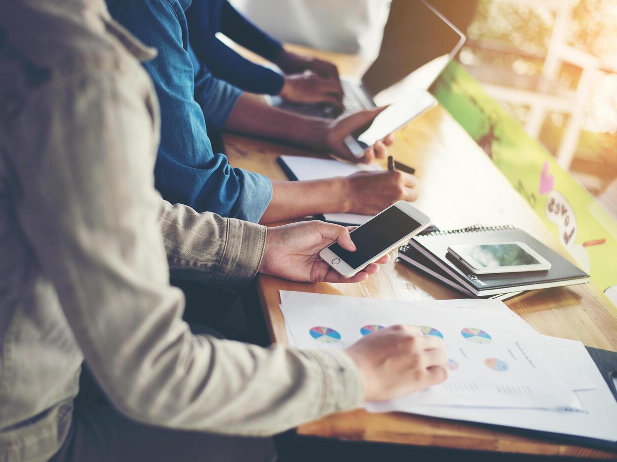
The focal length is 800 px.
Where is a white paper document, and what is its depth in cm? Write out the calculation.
Location: (466, 341)
Edge pixels: (280, 306), (571, 389)
Size in the image = √((571 - 280)² + (389 - 306)²) = 303 px
Real size ≈ 29.0 cm
Distance from the camera = focal length × real size / size in the image = 800 × 29.0 / 303 = 76.6 cm
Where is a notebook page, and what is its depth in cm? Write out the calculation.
Location: (328, 172)
Edge pixels: (283, 156), (371, 216)
Size in the image = √((371 - 283)² + (216 - 156)²) = 107 px
Real size ≈ 14.4 cm
Distance from the camera = focal length × real size / size in the image = 800 × 14.4 / 107 = 107.7 cm
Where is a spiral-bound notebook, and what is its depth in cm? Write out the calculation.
Location: (488, 281)
Edge pixels: (400, 248), (588, 276)
Size in the image = √((588 - 400)² + (276 - 248)²) = 190 px
Real size ≈ 21.2 cm
Distance from the camera = focal length × real size / size in the image = 800 × 21.2 / 190 = 89.3 cm
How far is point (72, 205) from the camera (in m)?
0.558
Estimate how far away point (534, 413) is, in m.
0.714
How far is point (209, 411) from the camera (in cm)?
62.8
